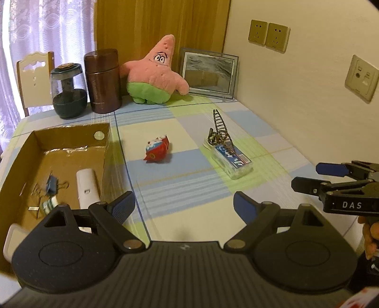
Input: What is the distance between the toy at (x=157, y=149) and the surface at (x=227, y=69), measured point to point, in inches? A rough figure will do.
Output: Roughly 17 in in a straight line.
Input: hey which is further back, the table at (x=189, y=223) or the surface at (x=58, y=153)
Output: That would be the surface at (x=58, y=153).
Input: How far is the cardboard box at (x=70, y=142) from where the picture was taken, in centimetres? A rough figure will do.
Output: Close to 36 cm.
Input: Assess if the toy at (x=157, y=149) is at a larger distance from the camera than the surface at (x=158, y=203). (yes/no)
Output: Yes
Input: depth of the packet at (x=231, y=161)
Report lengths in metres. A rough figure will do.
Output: 0.35 m, roughly.
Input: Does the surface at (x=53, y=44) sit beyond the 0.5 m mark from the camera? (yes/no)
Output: Yes
